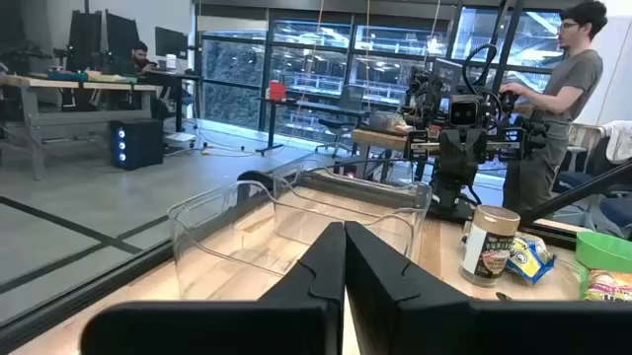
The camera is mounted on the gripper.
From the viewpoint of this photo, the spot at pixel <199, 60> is 5.04 m away.
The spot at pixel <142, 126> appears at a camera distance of 3.67 m.
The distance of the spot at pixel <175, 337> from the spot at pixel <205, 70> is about 5.66 m.
